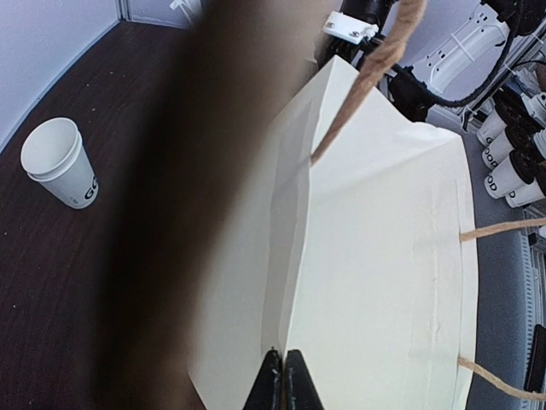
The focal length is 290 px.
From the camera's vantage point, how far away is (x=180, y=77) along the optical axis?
523 mm

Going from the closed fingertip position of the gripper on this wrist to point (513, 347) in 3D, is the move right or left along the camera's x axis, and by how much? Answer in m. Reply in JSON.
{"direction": "right", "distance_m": 0.484}

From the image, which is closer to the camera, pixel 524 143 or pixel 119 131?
pixel 119 131

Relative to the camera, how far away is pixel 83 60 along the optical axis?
50.2 centimetres

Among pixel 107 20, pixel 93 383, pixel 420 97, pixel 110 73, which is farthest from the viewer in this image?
pixel 107 20

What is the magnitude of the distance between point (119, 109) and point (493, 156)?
861 millimetres

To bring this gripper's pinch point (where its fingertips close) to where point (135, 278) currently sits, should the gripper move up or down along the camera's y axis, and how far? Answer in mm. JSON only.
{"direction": "down", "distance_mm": 35}

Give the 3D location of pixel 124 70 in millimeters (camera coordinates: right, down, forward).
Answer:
(-339, -309, 506)

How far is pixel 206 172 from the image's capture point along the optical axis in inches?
17.44

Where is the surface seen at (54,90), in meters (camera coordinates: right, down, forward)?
(-0.492, -0.266, 0.451)

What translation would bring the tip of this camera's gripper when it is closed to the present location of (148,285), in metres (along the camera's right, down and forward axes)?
(-0.181, 0.045, 0.260)

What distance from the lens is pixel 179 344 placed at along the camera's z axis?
0.331m

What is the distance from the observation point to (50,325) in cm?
29.2

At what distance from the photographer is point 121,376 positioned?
0.963ft

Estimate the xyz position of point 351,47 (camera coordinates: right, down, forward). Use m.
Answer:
(0.064, -0.151, 0.226)

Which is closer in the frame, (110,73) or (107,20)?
(110,73)

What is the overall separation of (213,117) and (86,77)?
327 mm

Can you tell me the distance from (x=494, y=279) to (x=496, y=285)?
1.5cm

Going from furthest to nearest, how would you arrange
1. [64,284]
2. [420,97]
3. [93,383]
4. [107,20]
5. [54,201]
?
1. [107,20]
2. [420,97]
3. [54,201]
4. [64,284]
5. [93,383]

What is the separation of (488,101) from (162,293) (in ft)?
2.836

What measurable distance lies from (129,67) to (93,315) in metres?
0.505

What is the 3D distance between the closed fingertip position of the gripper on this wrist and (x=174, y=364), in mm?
299

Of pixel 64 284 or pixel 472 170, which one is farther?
pixel 472 170

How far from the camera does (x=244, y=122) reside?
502 millimetres

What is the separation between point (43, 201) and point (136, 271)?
214 mm

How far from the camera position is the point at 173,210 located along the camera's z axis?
40.5cm

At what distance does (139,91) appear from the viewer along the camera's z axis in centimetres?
48.7
